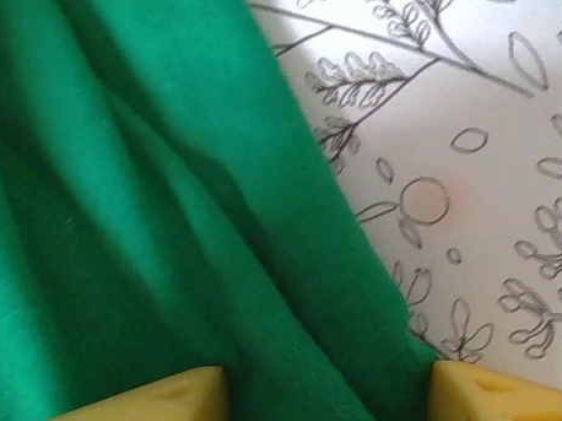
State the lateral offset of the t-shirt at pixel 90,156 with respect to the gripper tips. 4.5 cm to the left
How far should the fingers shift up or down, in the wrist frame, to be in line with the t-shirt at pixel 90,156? 4.2 cm up
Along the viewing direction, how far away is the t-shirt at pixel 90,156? 8.9 cm
